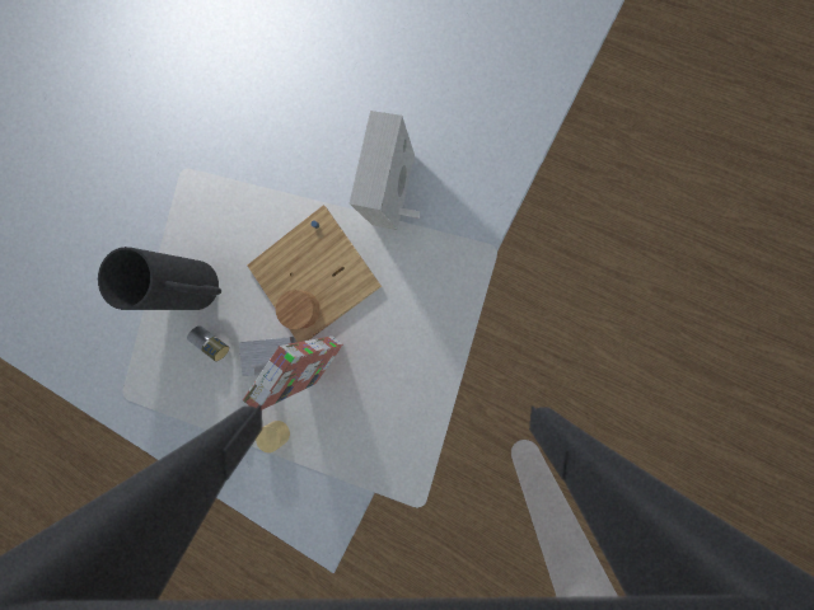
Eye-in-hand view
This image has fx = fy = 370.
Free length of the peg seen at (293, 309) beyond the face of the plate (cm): 2.4
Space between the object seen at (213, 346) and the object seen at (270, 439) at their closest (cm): 11.2
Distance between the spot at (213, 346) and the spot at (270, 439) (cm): 14.6
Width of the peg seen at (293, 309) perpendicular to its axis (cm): 5.0
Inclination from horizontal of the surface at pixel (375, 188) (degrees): 0
